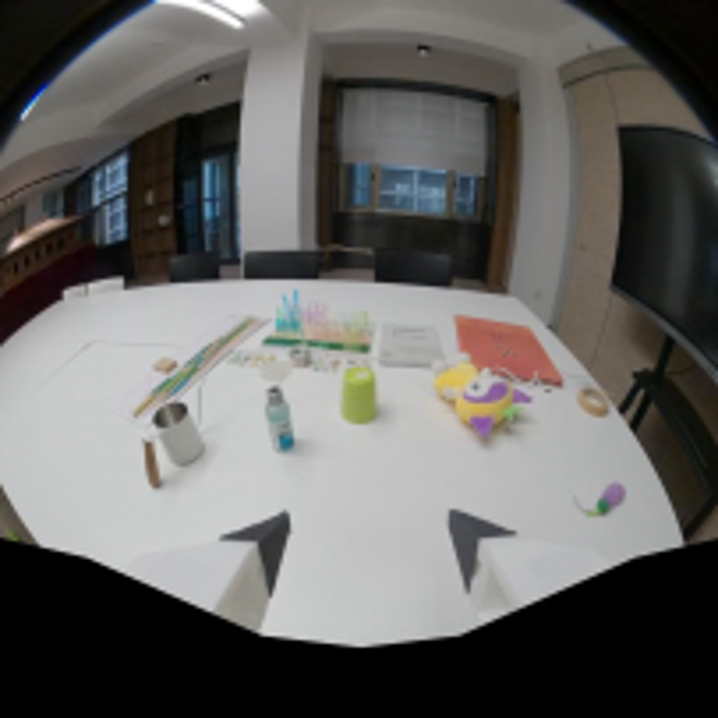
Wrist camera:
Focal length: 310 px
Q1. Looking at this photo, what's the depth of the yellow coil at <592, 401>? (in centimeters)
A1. Around 63.4 cm.

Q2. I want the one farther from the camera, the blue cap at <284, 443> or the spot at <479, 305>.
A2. The spot at <479, 305>.

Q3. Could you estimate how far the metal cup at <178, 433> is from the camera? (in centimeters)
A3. Around 43.9 cm.

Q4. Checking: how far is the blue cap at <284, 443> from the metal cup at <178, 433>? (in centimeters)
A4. Around 18.5 cm.

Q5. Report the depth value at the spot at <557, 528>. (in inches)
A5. Around 13.8 in.

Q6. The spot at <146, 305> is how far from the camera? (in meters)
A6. Around 1.235 m.

